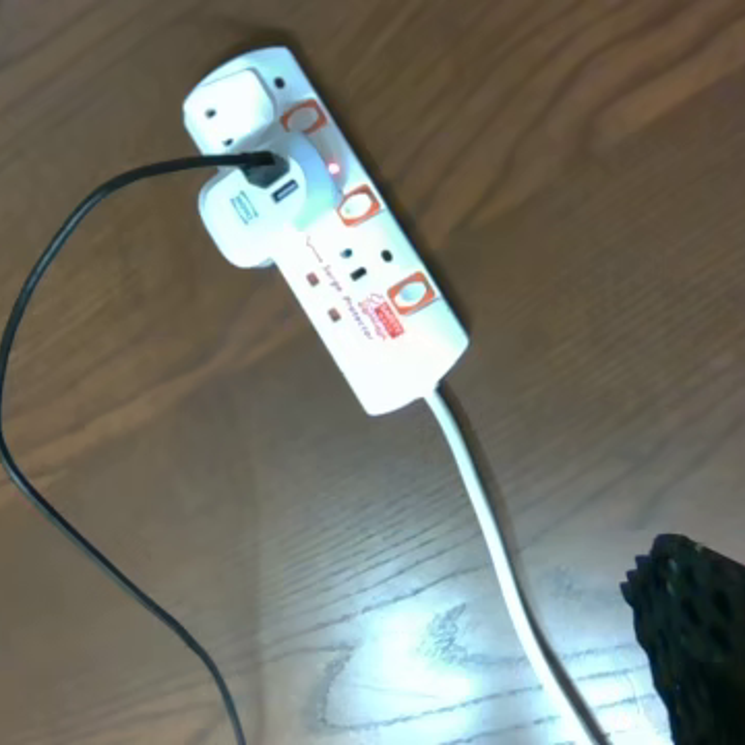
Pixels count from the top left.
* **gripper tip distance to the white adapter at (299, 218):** 26.1 centimeters
